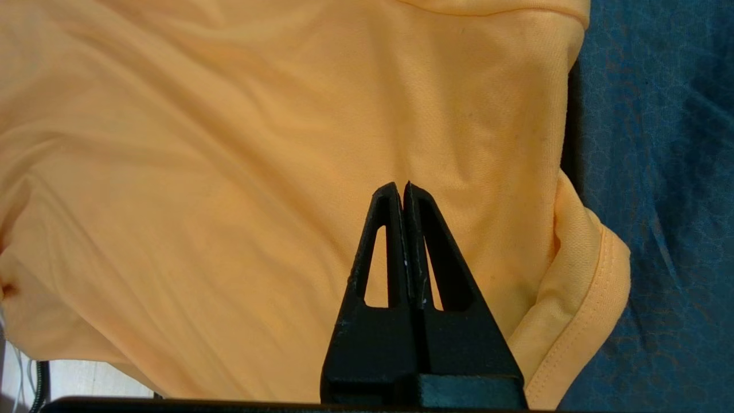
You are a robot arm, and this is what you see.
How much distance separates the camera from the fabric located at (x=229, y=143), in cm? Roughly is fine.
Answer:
22
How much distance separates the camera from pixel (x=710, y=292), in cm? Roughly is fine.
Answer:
15
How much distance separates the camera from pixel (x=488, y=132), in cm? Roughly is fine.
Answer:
16
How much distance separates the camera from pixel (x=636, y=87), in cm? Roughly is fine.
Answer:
16
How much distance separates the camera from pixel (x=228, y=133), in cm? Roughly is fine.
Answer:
22
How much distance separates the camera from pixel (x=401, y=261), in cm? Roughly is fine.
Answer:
9
